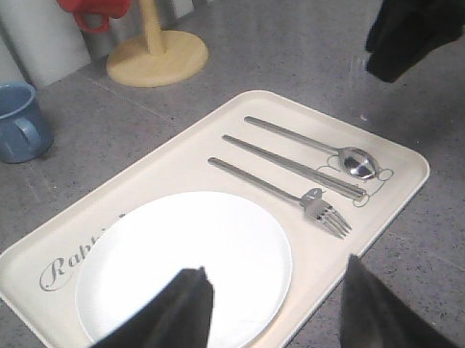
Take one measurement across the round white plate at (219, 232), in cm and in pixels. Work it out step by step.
Physical size ≈ 17.9 cm
Edges: (90, 253), (285, 292)
Size in pixels = √((285 - 90)² + (292 - 253)²) = 199 px
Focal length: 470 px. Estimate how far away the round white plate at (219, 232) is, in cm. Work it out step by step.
Distance = focal length · physical size / size in pixels = 470 · 17.9 / 199 = 42.3 cm
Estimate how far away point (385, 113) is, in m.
0.582
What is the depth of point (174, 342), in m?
0.092
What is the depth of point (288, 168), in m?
0.516
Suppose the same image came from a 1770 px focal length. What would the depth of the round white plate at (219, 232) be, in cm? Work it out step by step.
Distance = focal length · physical size / size in pixels = 1770 · 17.9 / 199 = 159.2 cm
